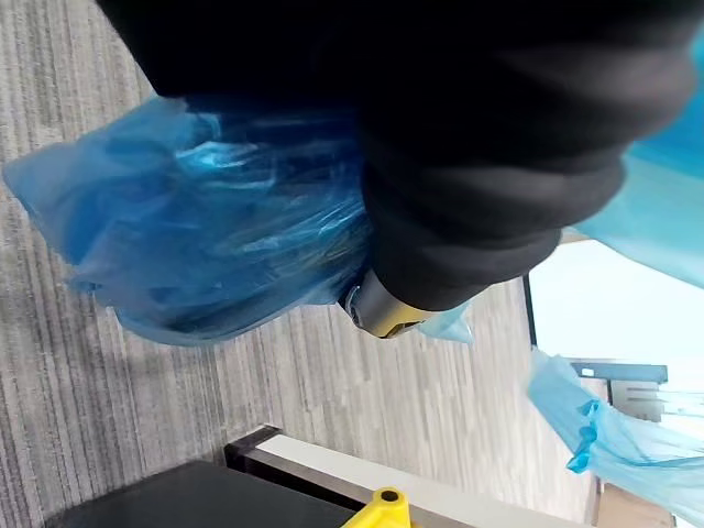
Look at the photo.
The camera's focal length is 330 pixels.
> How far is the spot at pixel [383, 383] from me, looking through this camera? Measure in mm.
Approximately 1076 millimeters.
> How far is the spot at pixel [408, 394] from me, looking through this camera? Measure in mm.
Approximately 1175 millimeters.
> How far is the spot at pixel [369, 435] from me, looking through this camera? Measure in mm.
Approximately 1004 millimeters.
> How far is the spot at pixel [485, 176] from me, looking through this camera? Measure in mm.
Approximately 63 millimeters.
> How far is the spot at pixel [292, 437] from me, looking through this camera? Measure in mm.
Approximately 815 millimeters.
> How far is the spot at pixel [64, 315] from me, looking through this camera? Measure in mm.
Approximately 526 millimeters.
